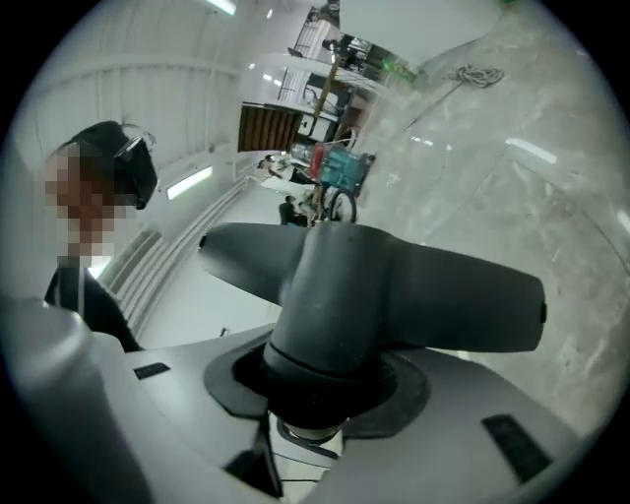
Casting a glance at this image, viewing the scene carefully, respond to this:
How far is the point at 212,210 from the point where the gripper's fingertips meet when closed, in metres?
3.926

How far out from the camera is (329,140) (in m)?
3.244

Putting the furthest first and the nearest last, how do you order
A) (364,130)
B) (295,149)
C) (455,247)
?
(295,149) > (364,130) > (455,247)

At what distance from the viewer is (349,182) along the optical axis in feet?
3.410

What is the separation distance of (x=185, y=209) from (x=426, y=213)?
3773 millimetres

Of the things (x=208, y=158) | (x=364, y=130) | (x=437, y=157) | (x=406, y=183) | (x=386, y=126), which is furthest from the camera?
(x=208, y=158)

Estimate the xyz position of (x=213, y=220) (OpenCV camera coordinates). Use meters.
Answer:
(-2.544, -0.805, 3.149)

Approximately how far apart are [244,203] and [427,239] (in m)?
4.459

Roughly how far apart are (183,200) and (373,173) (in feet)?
11.113

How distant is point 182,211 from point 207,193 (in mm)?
797

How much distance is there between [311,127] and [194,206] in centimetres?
333.6

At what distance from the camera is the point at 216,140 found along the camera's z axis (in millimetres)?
2381

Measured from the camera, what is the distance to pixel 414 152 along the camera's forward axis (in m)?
0.480

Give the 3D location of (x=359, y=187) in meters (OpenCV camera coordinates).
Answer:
(0.326, -0.518, 1.081)

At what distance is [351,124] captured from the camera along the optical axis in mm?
2365

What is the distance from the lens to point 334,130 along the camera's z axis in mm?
3015

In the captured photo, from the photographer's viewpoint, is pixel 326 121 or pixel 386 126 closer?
pixel 386 126

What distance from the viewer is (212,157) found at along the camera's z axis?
8.167 feet

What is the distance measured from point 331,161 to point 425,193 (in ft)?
2.518

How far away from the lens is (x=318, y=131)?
3115mm

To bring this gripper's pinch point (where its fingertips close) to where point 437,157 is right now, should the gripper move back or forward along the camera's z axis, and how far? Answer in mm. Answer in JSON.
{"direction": "forward", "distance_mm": 249}

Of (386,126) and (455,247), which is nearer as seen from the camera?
(455,247)

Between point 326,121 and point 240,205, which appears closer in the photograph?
point 326,121

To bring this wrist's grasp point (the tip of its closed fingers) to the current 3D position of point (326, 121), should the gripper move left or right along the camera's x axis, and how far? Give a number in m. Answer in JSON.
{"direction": "right", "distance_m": 0.210}

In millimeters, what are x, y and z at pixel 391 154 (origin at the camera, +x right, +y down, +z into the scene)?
(406, -555, 687)

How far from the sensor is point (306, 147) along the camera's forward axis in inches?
137.46

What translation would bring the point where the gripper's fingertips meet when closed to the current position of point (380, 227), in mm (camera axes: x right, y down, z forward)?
(287, -171, 528)
